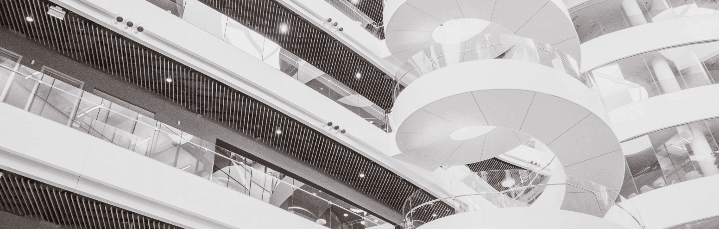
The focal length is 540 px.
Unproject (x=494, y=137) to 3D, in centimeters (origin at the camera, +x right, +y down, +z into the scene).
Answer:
(259, 44, 1029)

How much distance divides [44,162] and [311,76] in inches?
244

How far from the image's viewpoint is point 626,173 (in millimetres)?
12952

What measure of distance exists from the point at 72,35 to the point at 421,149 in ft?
20.6

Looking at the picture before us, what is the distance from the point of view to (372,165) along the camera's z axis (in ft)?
41.4

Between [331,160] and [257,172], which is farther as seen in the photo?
[331,160]

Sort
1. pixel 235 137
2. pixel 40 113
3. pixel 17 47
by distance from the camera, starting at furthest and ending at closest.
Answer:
1. pixel 235 137
2. pixel 17 47
3. pixel 40 113

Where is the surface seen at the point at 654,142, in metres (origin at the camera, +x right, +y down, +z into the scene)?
(7.19, 0.68, 12.90)

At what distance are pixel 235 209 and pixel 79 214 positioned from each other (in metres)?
2.31

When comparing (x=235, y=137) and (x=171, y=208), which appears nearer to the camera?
(x=171, y=208)

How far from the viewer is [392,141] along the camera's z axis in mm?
12295

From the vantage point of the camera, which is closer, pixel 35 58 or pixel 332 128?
pixel 35 58

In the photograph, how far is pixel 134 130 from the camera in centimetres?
846

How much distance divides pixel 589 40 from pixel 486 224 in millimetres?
9757

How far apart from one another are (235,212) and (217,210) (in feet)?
1.20

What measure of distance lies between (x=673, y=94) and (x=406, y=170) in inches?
272

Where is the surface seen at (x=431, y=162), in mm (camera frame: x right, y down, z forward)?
(1381, 915, 10346)

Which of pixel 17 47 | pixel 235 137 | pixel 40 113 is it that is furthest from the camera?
pixel 235 137

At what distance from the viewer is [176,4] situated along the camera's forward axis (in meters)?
10.9

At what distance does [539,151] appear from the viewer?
17096mm

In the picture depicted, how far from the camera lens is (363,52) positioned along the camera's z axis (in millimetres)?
13934

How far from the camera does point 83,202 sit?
7.83 meters

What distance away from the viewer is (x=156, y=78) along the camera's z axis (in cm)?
1035
